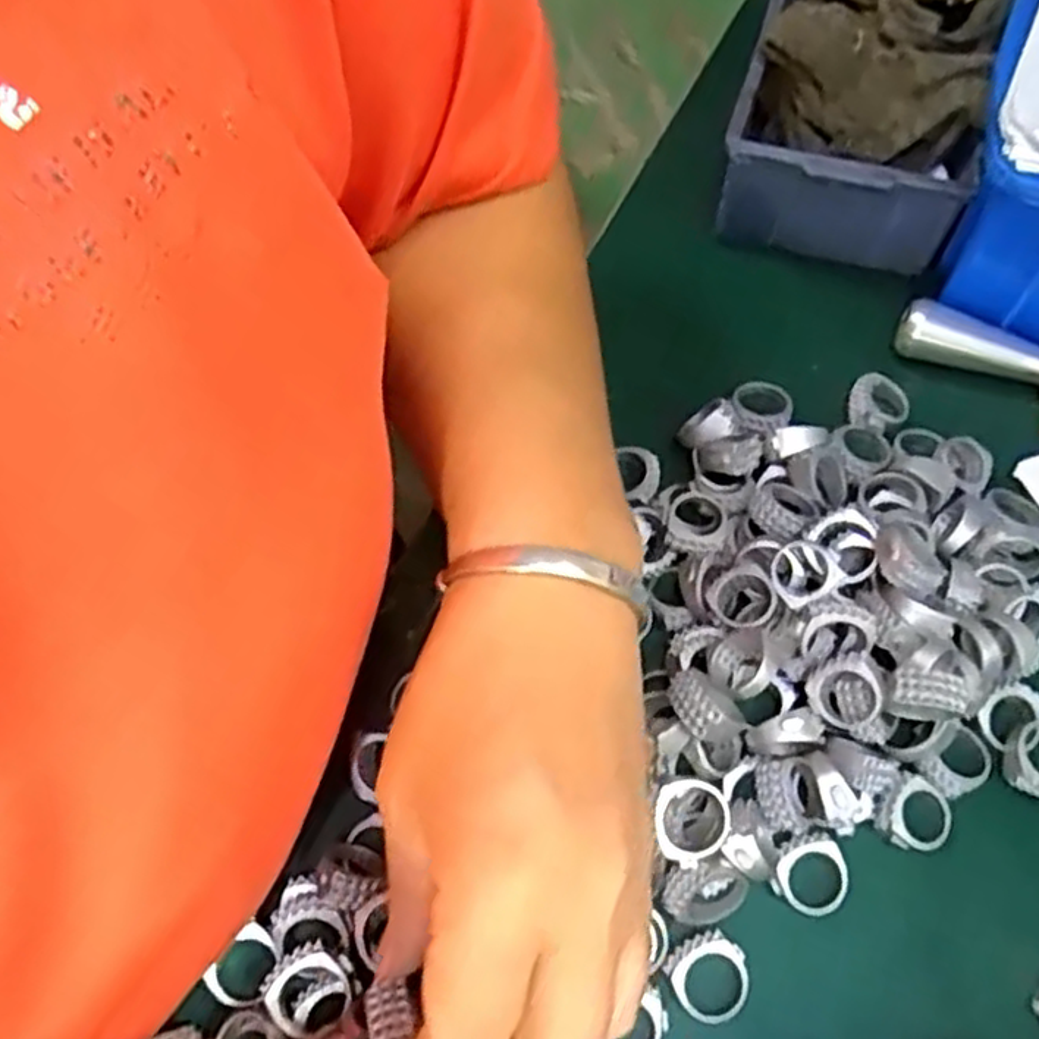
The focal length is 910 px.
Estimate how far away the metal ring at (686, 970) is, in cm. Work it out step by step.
Edges: (707, 930), (707, 1025)
Real size ~ 2.8 cm
Size in the image = 1025 - 930 = 95 px
Depth = focal length * real size / size in the image = 910 * 2.8 / 95 = 26.8 cm
